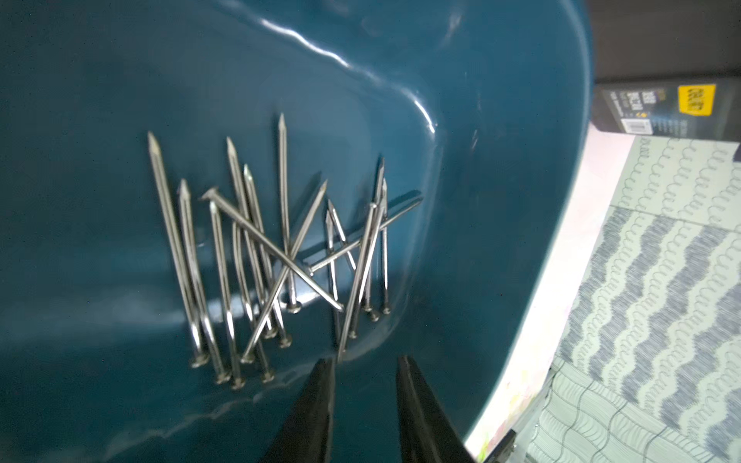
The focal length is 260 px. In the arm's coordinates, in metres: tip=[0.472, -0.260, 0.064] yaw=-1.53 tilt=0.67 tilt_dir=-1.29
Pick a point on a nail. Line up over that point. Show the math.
Nail: at (199, 359)
Where the gripper would land: (317, 317)
Gap right in the image ≈ -0.048 m
Gap up in the image ≈ 0.006 m, ignoring height (the point only appears below the landing spot because of the viewpoint)
Image right, in the arm's axes = (cos(yaw), sin(yaw)) = (cos(-1.53), sin(-1.53)) = (0.041, -0.999)
Image up, in the arm's axes = (-sin(yaw), cos(yaw)) = (0.999, 0.041)
Move = gap right × image right + gap up × image up = -0.048 × (0.041, -0.999) + 0.006 × (0.999, 0.041) = (0.004, 0.048) m
New position = tip + move = (0.472, -0.260) + (0.004, 0.048) = (0.476, -0.212) m
Length of the move = √(0.004² + 0.048²) = 0.048 m
Lined up before moving (within 0.02 m)? 0.048 ≥ 0.02, so no
